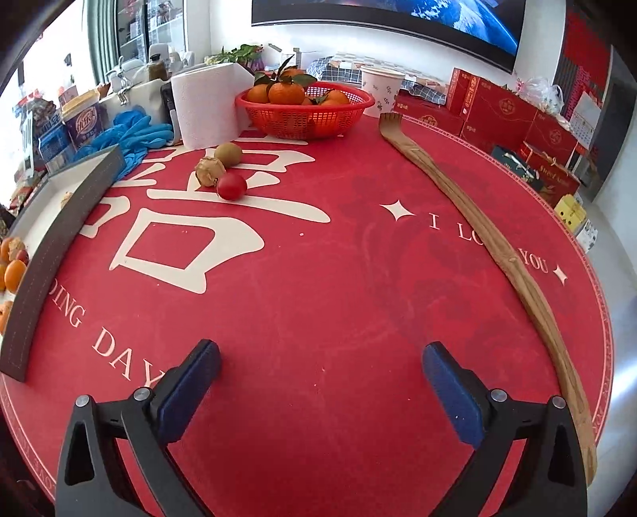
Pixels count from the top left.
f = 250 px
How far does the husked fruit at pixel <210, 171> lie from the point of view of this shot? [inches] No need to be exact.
Looks like 7 inches.
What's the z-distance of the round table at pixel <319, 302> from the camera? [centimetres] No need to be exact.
Estimated at 13 centimetres.
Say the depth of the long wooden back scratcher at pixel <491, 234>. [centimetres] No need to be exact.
Somewhere near 17 centimetres.
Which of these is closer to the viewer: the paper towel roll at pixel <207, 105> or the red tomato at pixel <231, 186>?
Should be the red tomato.
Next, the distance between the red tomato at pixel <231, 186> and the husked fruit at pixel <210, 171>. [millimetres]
Around 32 millimetres.
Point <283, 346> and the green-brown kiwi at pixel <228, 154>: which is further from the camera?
Probably the green-brown kiwi at pixel <228, 154>.
